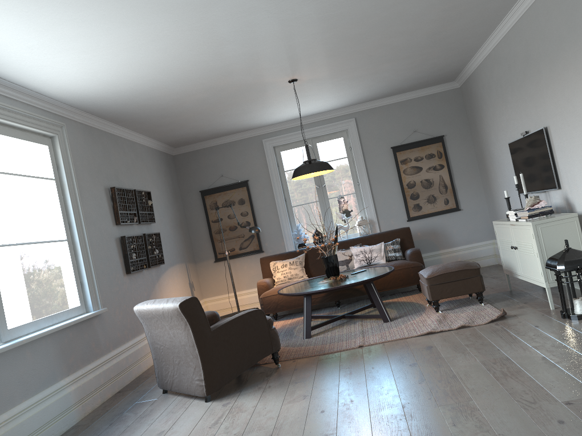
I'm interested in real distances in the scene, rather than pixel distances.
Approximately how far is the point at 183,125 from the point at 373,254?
299 cm

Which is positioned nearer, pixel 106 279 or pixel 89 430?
pixel 89 430

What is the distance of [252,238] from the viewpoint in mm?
7752

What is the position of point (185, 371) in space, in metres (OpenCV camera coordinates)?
(-0.82, 1.19, 3.93)

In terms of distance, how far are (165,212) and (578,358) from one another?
17.6 ft

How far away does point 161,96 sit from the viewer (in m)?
5.15

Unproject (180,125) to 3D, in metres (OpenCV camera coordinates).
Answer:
(-1.43, -1.19, 6.52)

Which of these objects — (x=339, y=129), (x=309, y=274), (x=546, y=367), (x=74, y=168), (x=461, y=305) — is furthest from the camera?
(x=339, y=129)

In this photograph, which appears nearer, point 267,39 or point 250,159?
point 267,39

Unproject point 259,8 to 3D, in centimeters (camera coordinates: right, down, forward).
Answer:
(-23, -152, 365)

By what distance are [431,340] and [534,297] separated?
1.41 metres

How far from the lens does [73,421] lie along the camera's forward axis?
12.9ft

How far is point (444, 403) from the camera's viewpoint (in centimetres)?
282

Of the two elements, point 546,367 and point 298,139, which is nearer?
point 546,367

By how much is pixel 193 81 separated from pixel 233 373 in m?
2.76

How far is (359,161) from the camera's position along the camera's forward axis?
7.59 metres

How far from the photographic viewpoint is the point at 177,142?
7.45 meters

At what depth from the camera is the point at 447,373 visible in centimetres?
330

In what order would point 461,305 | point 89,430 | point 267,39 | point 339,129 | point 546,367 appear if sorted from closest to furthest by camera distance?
point 546,367
point 89,430
point 267,39
point 461,305
point 339,129

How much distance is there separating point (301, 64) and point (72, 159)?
243 centimetres

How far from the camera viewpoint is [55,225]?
15.3 ft

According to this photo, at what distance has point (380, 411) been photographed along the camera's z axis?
291 cm

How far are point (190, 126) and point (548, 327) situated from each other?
479 cm
